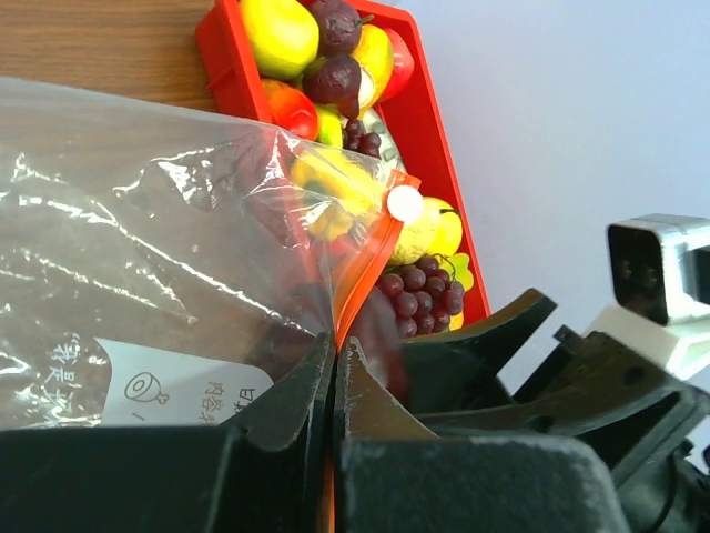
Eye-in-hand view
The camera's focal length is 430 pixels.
How much farther from the viewer is the point at (520, 339) than the point at (627, 248) (millimeters)? Answer in JSON.
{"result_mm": 30}
I'd like the distance from the camera to the point at (608, 436). Answer in millimeters. Answer in JSON.
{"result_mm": 140}
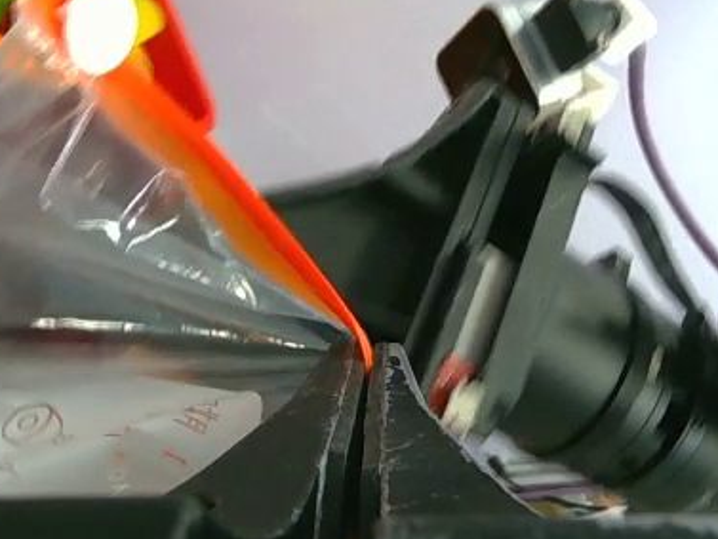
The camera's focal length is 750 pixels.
How much farther from the viewer is the point at (566, 469) than the point at (189, 256) (millimeters)? Answer in JSON.
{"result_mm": 41}
I'd like the distance from the camera to the point at (492, 44). Answer in millimeters. Answer in JSON.
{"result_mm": 240}
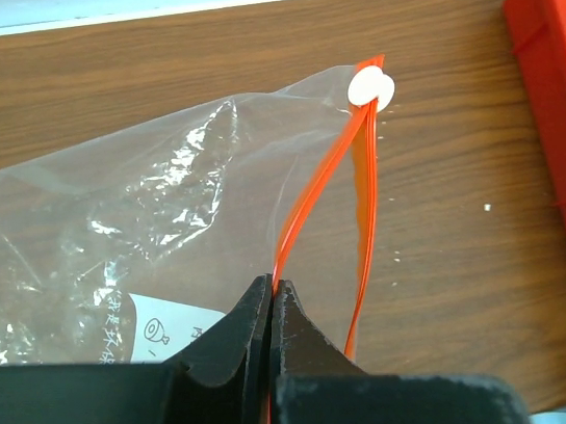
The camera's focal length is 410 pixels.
I'd like the distance from the camera to the point at (227, 218). Answer in millimeters. Answer in JSON.
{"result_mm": 314}
